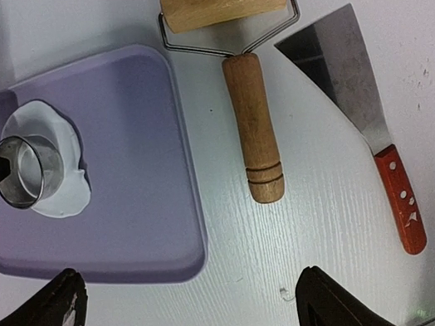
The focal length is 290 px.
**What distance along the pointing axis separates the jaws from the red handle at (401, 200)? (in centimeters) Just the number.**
9.7

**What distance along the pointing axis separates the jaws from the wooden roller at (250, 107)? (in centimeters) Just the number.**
13.1

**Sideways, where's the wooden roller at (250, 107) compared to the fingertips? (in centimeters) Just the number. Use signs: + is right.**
+3.8

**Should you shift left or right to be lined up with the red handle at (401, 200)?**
right

